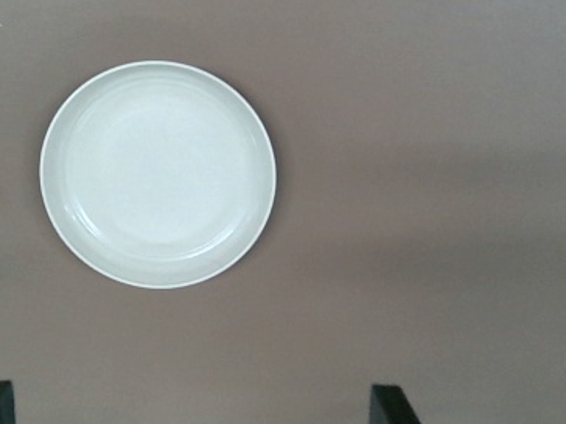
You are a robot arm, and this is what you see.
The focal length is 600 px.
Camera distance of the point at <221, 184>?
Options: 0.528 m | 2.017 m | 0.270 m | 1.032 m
0.528 m
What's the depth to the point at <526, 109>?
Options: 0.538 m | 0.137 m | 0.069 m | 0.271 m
0.538 m
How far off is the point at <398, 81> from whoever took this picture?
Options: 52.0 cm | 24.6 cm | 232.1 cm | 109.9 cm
52.0 cm
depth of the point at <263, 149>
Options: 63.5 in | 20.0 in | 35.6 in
20.0 in
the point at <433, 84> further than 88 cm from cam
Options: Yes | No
No
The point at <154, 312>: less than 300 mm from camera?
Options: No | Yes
No
